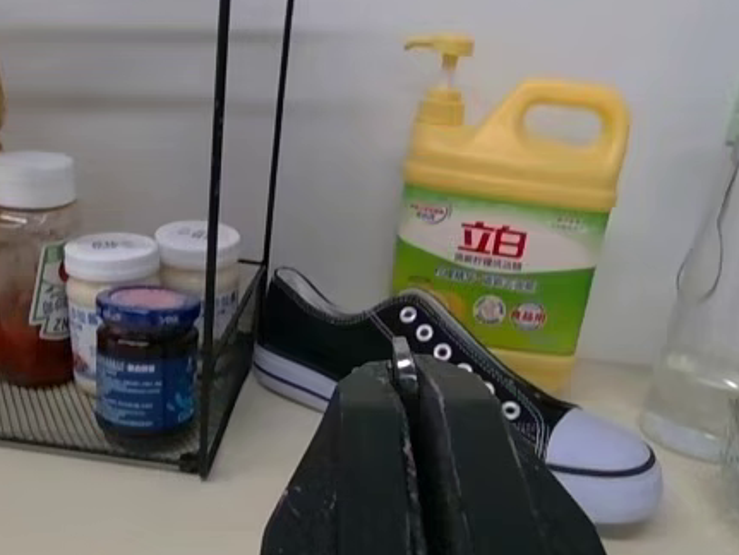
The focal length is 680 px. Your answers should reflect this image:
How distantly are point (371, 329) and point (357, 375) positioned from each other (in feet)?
1.111

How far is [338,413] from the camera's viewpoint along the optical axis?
3.12 inches

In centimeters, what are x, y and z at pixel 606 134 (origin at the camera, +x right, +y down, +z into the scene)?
(15.8, -9.5, 46.4)

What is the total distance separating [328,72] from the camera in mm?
537

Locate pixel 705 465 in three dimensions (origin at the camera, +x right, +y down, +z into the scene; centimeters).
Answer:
(22.5, 12.6, 45.4)

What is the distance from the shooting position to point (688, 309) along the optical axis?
17.75 inches

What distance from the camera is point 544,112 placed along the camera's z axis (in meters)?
0.499

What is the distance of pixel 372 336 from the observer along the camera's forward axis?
42.6 cm

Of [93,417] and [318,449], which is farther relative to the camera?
[93,417]

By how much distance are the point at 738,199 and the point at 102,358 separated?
385 mm

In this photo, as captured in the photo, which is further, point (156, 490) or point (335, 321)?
point (335, 321)

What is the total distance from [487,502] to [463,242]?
407mm

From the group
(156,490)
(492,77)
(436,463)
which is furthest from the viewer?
(492,77)

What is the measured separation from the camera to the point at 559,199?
456 mm

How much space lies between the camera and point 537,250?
46.3cm

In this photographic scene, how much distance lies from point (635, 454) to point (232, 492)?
8.56 inches

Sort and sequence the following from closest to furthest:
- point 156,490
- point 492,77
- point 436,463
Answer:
1. point 436,463
2. point 156,490
3. point 492,77

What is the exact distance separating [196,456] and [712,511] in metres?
0.305

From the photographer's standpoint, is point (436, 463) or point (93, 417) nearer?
point (436, 463)

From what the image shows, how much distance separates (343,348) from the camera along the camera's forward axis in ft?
1.417

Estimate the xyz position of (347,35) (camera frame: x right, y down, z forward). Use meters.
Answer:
(-0.017, -0.187, 0.529)

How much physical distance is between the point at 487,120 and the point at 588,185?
0.080 m

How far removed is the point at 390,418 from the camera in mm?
77
